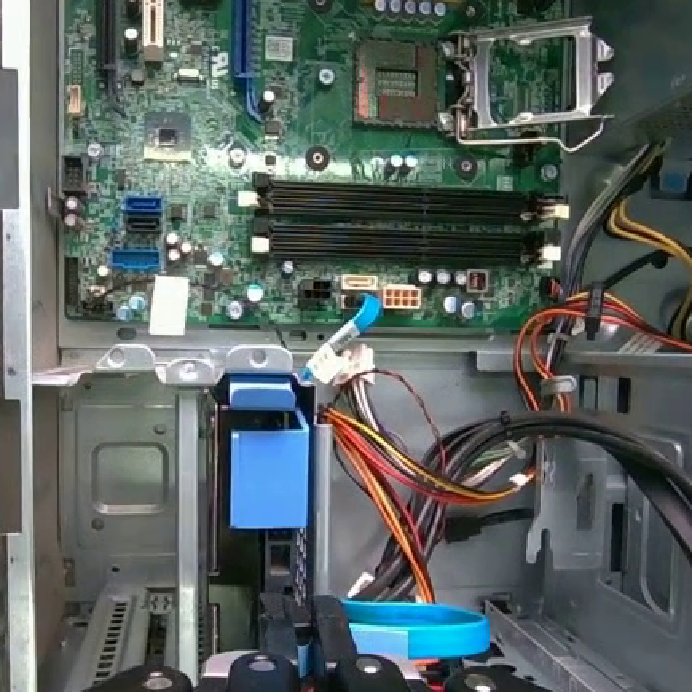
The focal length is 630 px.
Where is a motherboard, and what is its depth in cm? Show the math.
Location: (262, 150)
Edge pixels: (61, 160), (558, 160)
Size in pixels = 558 - 61 = 497 px
True size ≈ 24.5 cm
Depth = focal length × true size / size in pixels = 630 × 24.5 / 497 = 31.1 cm
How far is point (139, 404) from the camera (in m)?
0.318
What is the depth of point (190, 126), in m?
0.299
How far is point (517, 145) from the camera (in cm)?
31.5
